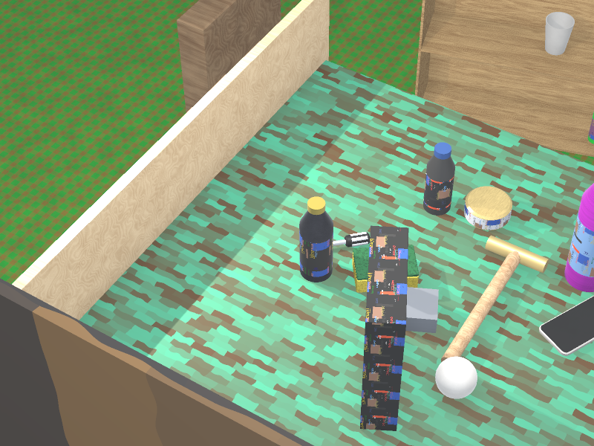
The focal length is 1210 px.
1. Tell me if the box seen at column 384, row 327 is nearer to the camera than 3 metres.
Yep
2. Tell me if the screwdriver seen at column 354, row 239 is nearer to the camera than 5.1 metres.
Yep
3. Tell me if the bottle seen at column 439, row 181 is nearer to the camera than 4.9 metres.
Yep
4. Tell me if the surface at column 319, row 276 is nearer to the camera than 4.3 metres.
Yep
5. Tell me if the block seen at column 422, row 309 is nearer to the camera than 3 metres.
Yep
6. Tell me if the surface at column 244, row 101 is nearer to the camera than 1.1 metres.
Nope
